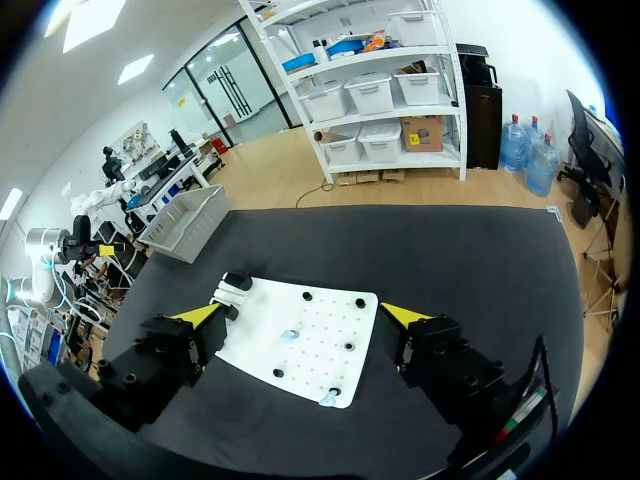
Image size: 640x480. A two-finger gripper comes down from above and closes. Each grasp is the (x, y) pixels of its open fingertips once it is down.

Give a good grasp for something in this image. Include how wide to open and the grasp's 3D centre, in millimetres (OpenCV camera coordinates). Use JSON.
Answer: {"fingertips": [[289, 325], [290, 345]], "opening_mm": 31, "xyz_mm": [-24, 141, 268]}

